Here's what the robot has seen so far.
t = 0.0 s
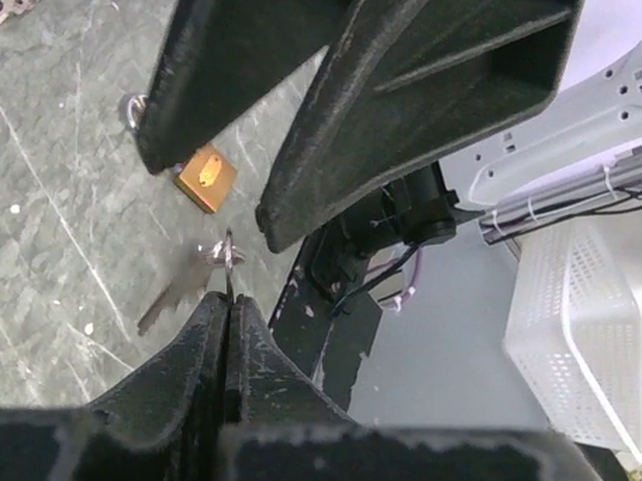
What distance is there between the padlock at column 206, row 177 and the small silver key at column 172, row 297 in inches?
4.5
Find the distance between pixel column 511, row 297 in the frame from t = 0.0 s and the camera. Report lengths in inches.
37.4
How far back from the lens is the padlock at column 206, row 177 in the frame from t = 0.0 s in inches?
20.4
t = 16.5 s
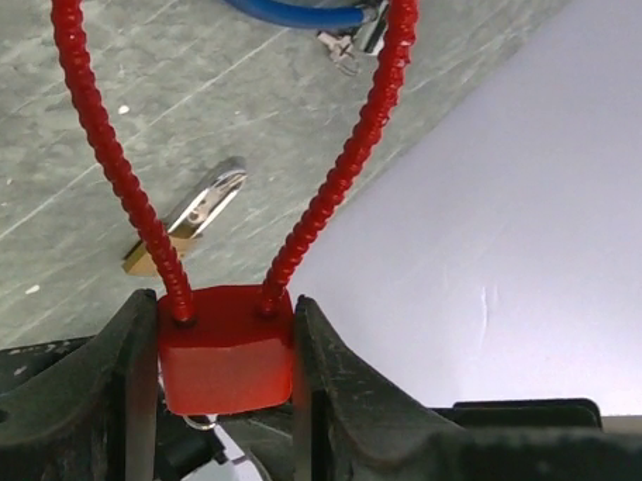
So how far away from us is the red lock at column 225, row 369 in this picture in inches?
5.6
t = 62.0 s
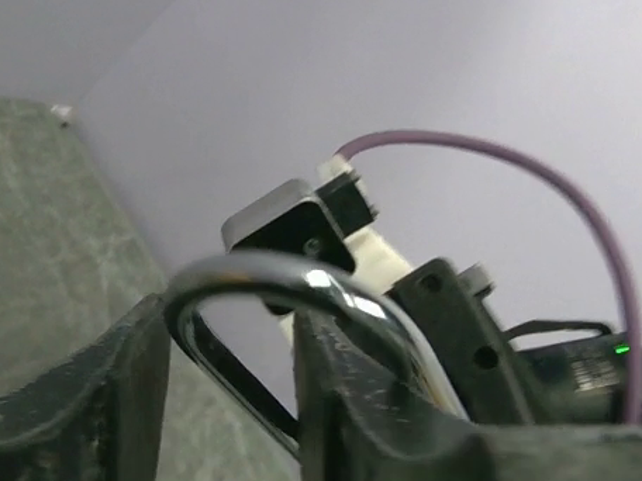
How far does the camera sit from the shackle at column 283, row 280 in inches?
5.6
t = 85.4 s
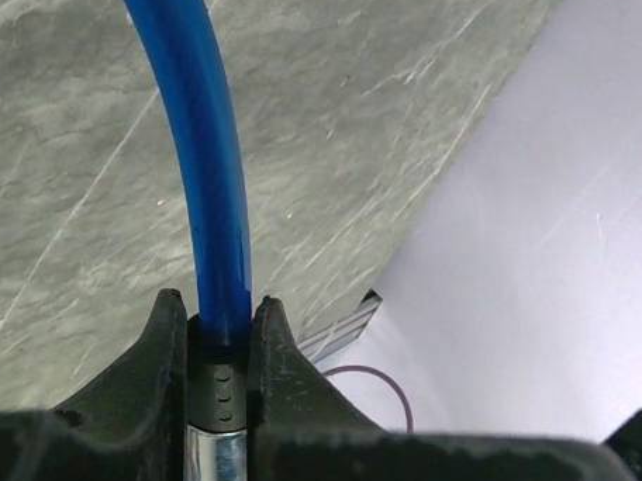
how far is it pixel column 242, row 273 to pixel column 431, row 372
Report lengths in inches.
26.6
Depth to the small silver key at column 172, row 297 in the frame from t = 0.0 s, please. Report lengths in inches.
18.2
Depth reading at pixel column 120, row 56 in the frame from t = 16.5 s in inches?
11.0
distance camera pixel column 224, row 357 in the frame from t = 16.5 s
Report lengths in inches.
5.5
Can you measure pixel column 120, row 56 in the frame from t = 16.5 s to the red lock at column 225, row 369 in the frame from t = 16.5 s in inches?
7.6
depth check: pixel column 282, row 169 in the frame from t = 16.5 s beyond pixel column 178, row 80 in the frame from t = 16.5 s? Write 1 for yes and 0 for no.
1
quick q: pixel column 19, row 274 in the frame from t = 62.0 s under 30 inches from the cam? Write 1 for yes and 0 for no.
1
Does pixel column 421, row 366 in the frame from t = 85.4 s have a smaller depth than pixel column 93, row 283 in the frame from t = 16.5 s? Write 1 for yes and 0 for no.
0
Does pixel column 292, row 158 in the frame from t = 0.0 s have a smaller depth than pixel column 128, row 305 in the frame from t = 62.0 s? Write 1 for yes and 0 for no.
1
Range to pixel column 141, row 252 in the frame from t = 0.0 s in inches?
18.1
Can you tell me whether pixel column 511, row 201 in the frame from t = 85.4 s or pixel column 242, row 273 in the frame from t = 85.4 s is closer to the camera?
pixel column 242, row 273 in the frame from t = 85.4 s
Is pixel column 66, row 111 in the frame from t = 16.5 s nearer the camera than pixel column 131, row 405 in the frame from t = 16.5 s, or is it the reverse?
pixel column 131, row 405 in the frame from t = 16.5 s
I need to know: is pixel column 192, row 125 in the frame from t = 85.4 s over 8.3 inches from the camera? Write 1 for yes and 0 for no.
0
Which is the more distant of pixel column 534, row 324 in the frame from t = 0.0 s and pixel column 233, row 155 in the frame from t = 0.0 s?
pixel column 534, row 324 in the frame from t = 0.0 s
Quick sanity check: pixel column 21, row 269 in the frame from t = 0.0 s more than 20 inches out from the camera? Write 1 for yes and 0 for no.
0
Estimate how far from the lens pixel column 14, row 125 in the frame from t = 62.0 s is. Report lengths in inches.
27.7
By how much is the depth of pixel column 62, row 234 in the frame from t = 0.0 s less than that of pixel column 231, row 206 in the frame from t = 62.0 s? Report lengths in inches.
14.8
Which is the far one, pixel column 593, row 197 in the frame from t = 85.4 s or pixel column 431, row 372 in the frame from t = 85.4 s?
pixel column 431, row 372 in the frame from t = 85.4 s
